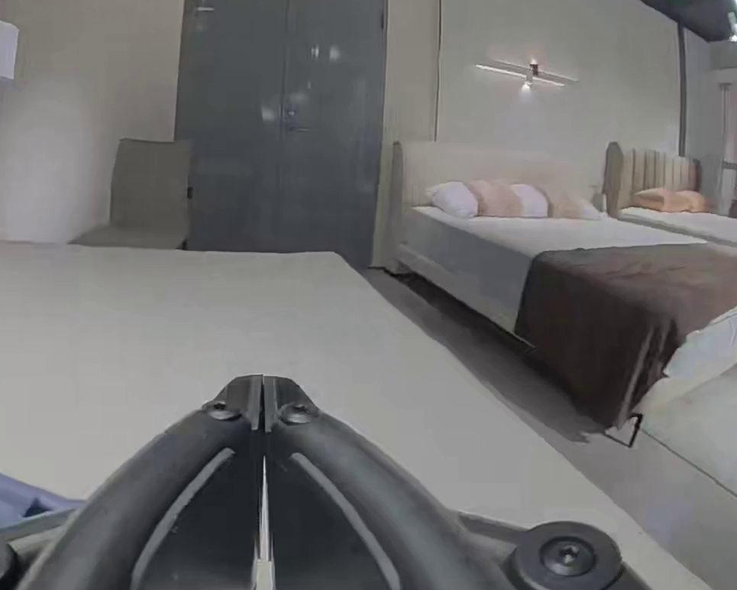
**Question:** Give me the depth of the point at (359,40). Answer in m. Number only.
**Answer:** 2.7

**Question:** Where along the depth axis is the point at (397,45), counting from the camera, in m? Number only.
**Answer:** 2.8

**Question:** quick q: the point at (442,316) under 6 m from the cam? True or false?
**Answer:** True

**Question:** Compared with the point at (446,178), is the point at (122,177) farther from the camera? True or false?
**Answer:** False

**Question:** Give the depth of the point at (229,224) relative to the camera. Answer in m. Number only.
**Answer:** 2.8

